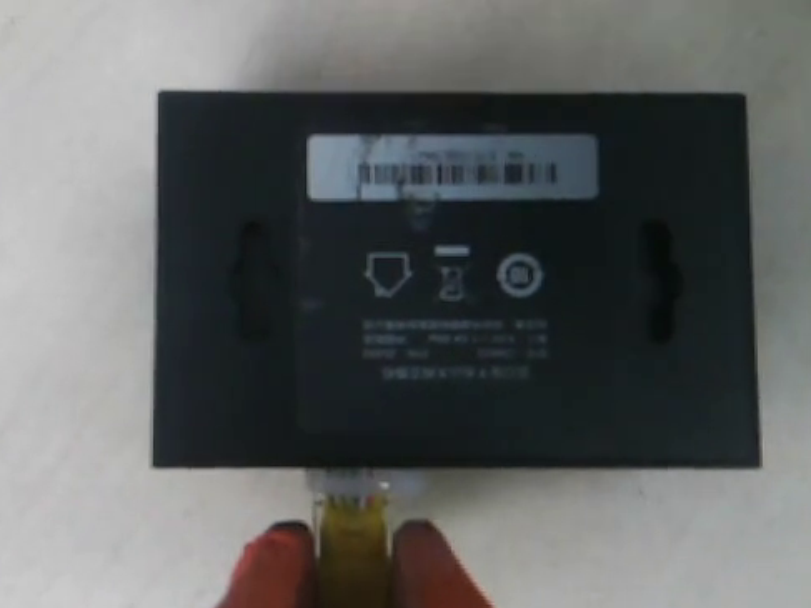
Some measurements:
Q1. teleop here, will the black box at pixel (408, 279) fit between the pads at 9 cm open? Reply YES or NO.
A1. YES

